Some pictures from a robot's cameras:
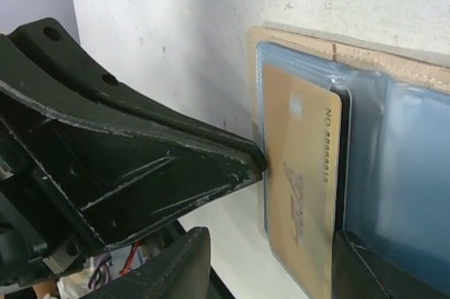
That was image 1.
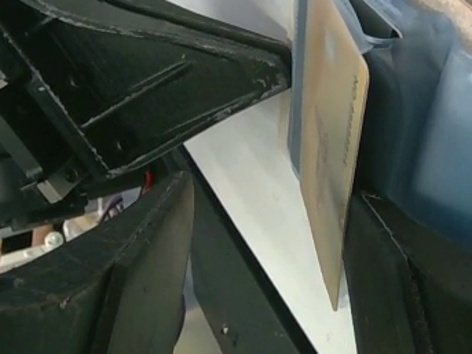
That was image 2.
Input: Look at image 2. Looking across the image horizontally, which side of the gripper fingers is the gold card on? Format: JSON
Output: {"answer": "right"}
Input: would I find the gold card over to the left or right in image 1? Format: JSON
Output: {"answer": "right"}
